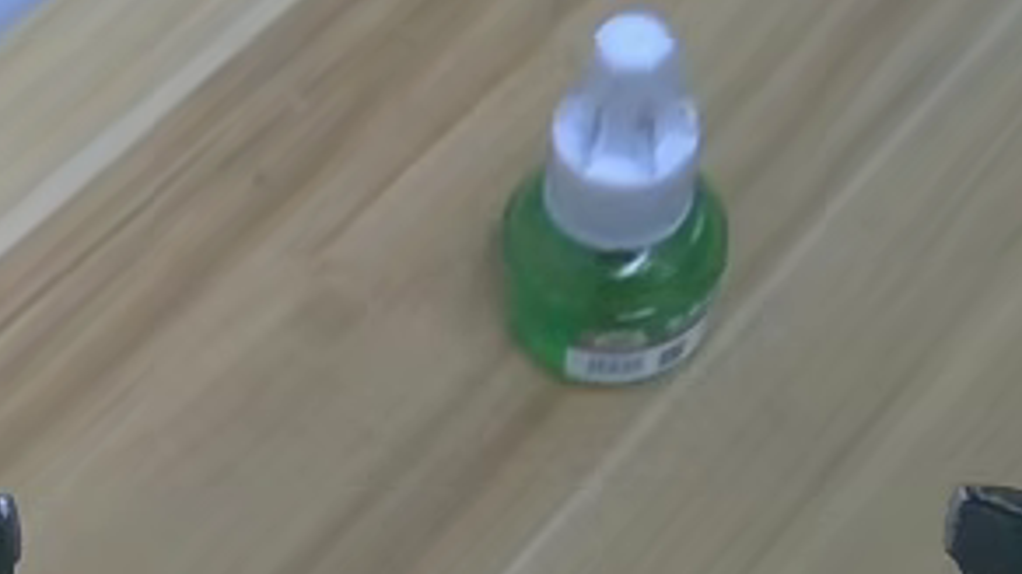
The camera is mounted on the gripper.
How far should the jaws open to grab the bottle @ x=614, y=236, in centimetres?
About 3.8 cm.
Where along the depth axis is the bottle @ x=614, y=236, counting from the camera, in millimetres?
I'd estimate 245 mm.
